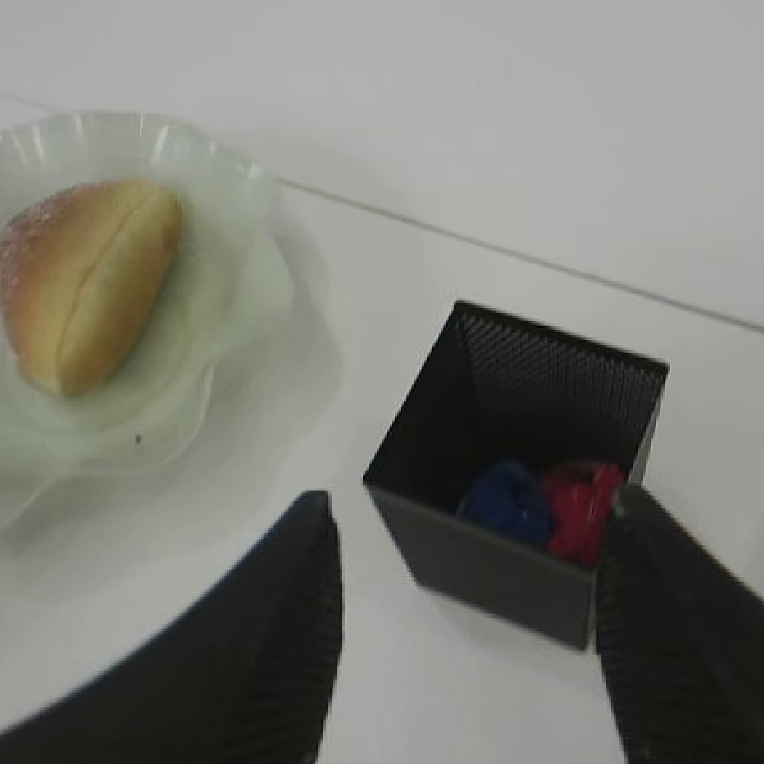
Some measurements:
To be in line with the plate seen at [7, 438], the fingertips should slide 205 millimetres left.
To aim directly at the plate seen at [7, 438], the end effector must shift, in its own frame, down.
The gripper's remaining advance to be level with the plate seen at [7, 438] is 233 millimetres.
